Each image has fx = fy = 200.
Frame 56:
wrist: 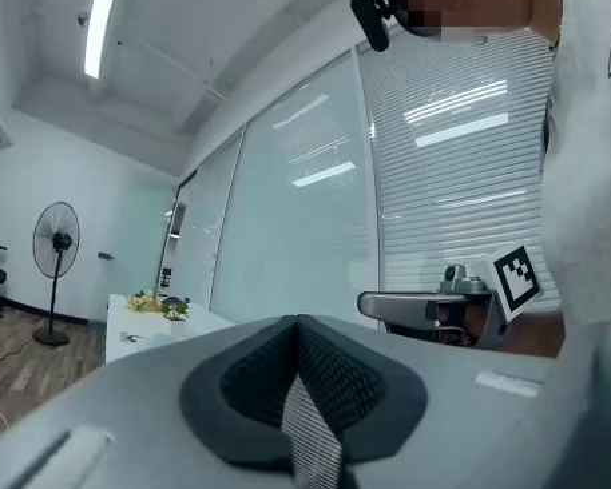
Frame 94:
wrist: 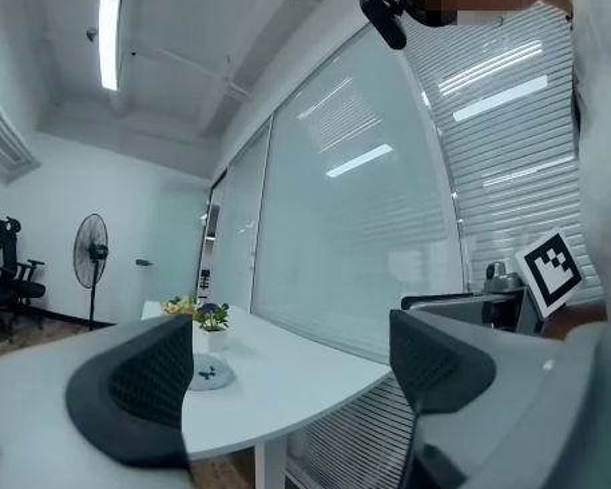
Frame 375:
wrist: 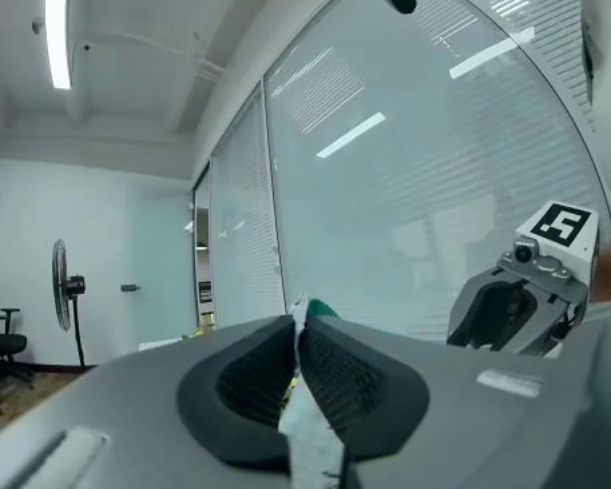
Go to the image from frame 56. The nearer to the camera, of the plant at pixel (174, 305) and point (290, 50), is the plant at pixel (174, 305).
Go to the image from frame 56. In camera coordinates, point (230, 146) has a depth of 170 centimeters.
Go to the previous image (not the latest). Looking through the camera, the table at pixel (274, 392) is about 39 centimeters away.
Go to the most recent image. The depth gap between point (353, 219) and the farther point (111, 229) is 116 centimeters.
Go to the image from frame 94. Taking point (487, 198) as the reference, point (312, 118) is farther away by 64 centimeters.
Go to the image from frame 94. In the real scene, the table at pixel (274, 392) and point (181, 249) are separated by 288 centimeters, point to point.
